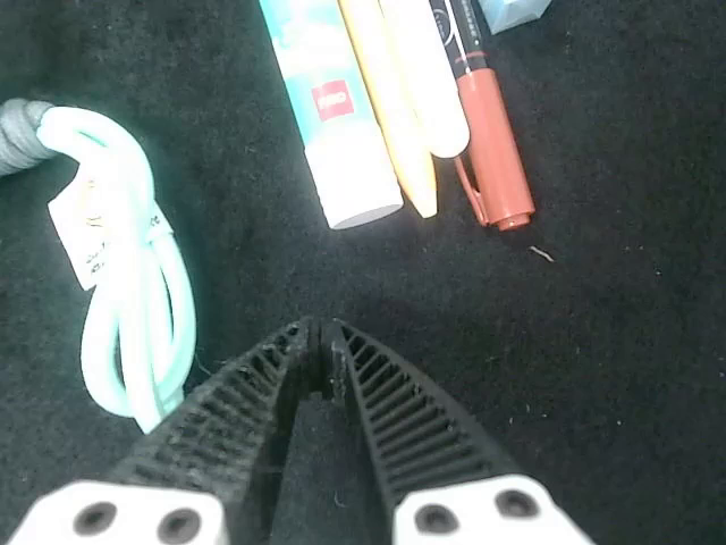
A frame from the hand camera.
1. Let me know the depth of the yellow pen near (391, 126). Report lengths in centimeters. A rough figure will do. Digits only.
14
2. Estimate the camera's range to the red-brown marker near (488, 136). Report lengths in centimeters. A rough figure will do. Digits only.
14
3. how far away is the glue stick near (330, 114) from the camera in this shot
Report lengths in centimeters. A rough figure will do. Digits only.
13
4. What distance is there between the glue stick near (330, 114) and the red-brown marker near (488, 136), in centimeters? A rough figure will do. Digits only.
4
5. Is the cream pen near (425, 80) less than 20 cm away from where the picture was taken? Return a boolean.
True
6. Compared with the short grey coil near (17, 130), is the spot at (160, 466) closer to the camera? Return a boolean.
True
